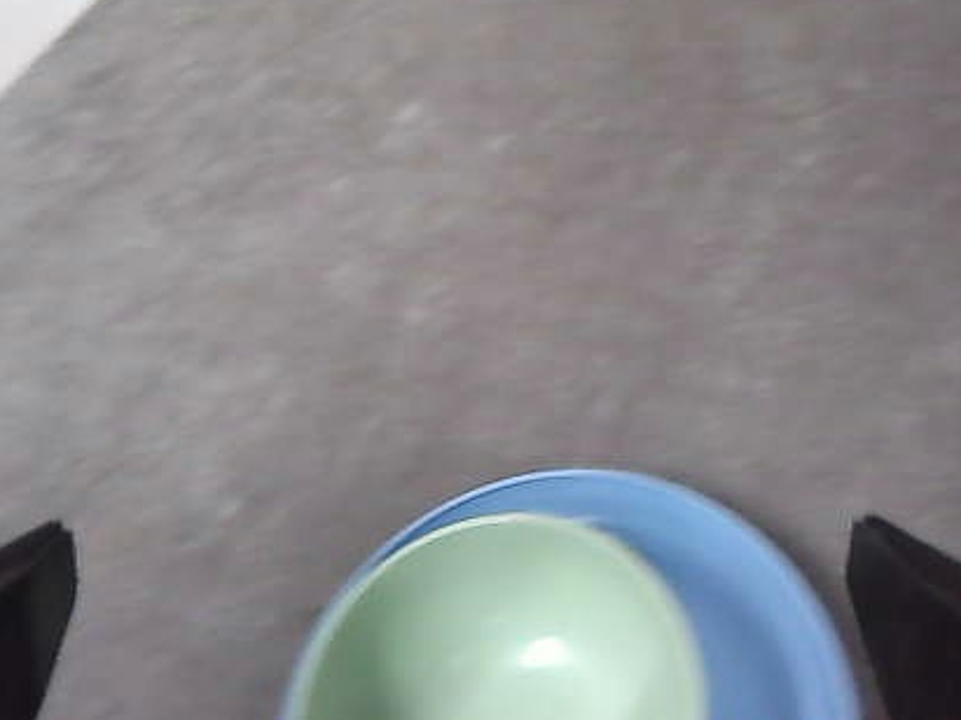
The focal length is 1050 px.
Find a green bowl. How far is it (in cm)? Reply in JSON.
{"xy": [503, 697], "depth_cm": 39.0}
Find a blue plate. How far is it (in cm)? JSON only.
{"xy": [782, 679], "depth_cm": 36.1}
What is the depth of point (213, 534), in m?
0.494
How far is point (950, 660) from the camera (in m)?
0.100
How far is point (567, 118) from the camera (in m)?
0.624
